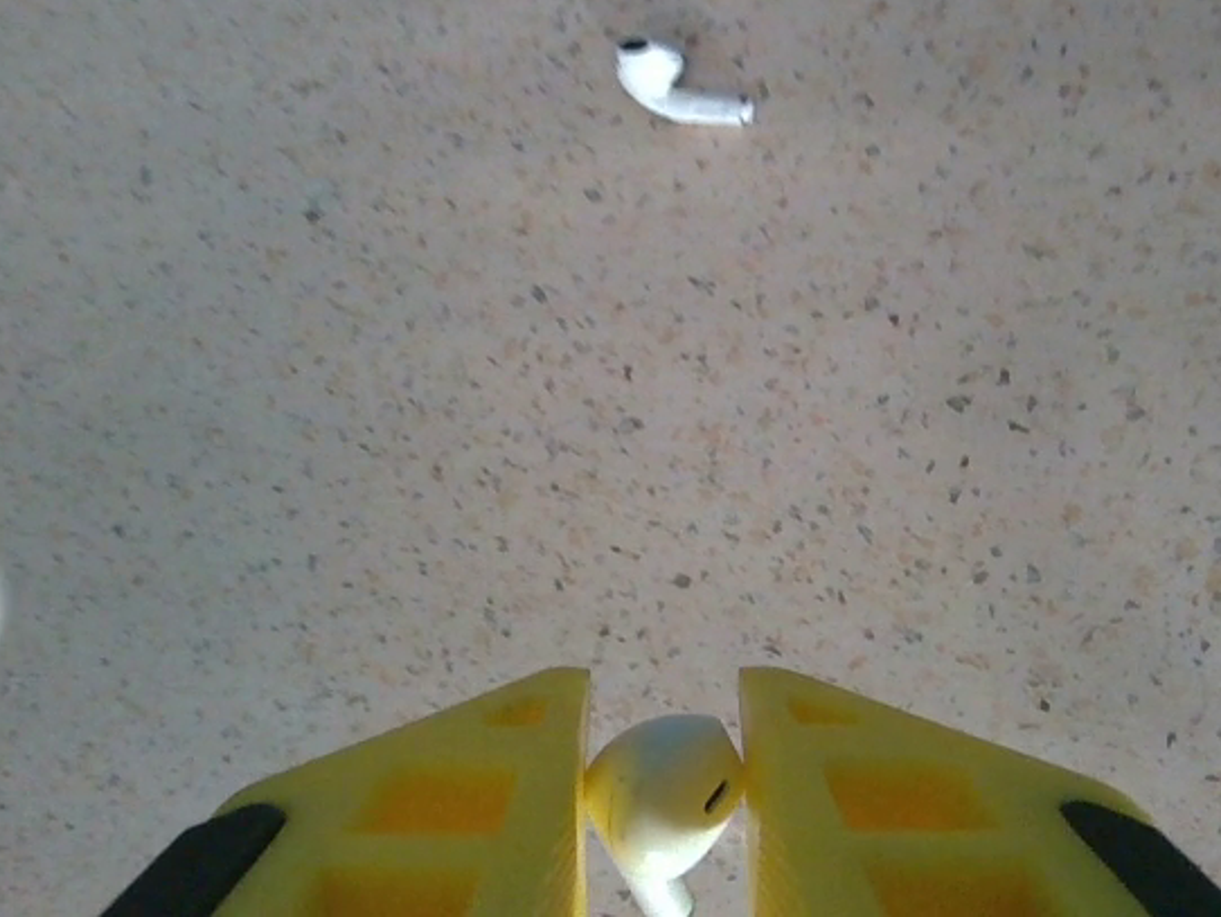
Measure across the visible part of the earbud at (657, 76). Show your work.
True size ~ 2.9 cm
Edge pixels: (617, 49), (729, 125)
Size in pixels = sqrt((729 - 617)**2 + (125 - 49)**2) = 135 px
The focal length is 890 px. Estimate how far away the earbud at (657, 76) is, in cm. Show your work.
Distance = focal length * true size / size in pixels = 890 * 2.9 / 135 = 19.1 cm
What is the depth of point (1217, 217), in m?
0.160
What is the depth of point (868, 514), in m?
0.183
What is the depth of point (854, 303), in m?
0.184
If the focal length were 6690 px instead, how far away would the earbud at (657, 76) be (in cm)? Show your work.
Distance = focal length * true size / size in pixels = 6690 * 2.9 / 135 = 143.7 cm
